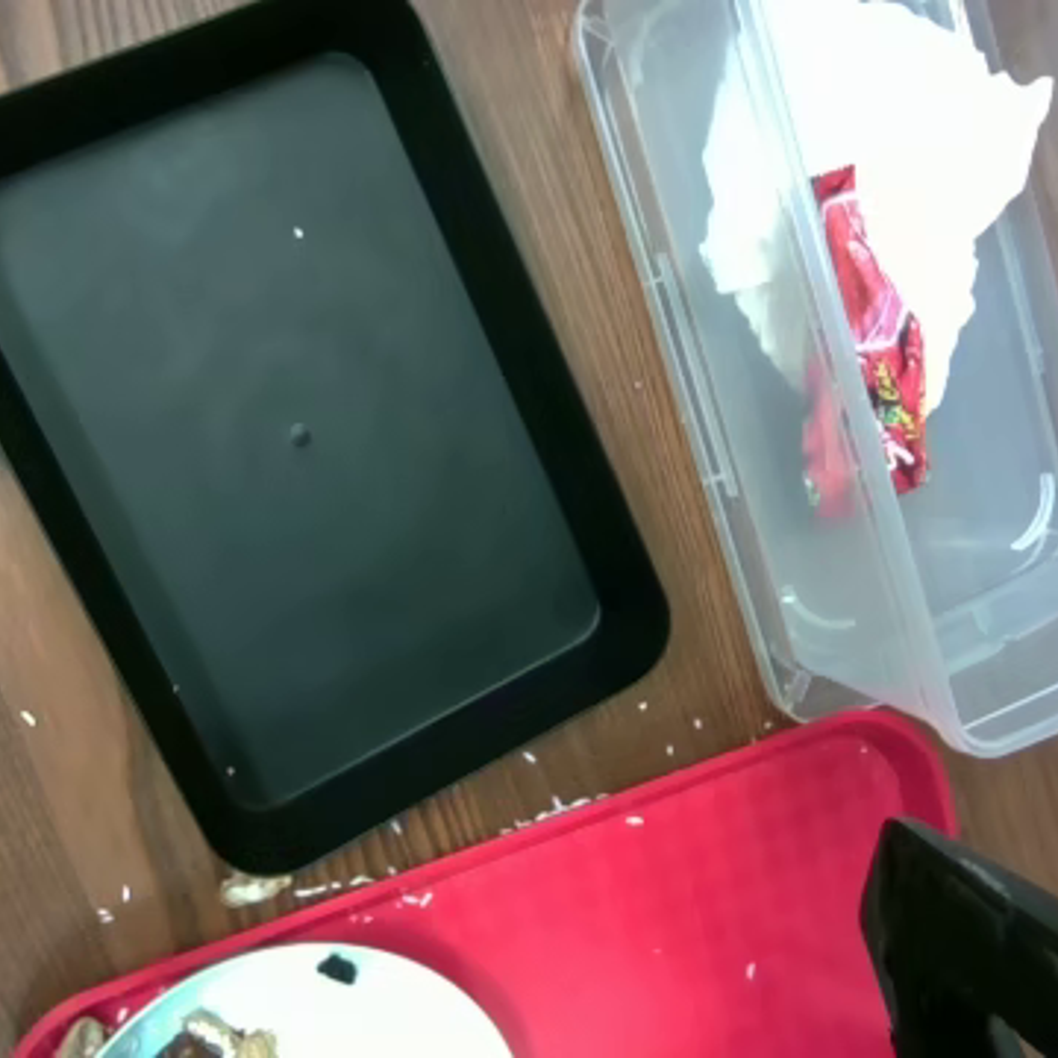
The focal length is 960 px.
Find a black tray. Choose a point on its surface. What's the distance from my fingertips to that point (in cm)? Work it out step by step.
Where the fingertips would meet: at (399, 868), depth ~ 9.5 cm
Black tray: at (204, 236), depth ~ 34.5 cm
Ahead = object depth - fingertip depth = 34.5 - 9.5 = 25.0 cm
Right of the fingertips ~ -7.3 cm
Down from the fingertips ~ -14.1 cm
Total distance = sqrt(ahead**2 + right**2 + down**2) = sqrt(25.0**2 + (-7.3)**2 + (-14.1)**2) = 29.6 cm
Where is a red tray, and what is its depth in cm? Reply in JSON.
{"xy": [639, 927], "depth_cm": 40.0}
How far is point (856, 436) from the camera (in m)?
0.298
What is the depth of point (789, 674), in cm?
40.9
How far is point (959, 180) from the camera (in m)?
0.386
